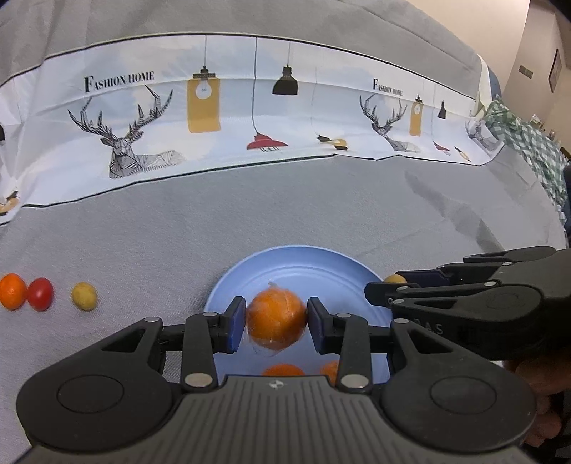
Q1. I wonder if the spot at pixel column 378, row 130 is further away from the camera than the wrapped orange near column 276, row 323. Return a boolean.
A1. true

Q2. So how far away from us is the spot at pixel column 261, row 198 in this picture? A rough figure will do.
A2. 36 cm

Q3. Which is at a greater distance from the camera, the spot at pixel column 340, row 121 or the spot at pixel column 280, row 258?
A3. the spot at pixel column 340, row 121

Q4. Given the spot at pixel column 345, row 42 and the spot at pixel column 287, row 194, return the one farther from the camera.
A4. the spot at pixel column 345, row 42

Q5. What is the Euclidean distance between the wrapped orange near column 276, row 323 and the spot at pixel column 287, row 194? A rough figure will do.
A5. 26 cm

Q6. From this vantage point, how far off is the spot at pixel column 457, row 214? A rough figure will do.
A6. 43 cm

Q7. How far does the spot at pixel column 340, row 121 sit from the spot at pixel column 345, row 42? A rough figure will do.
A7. 20 cm

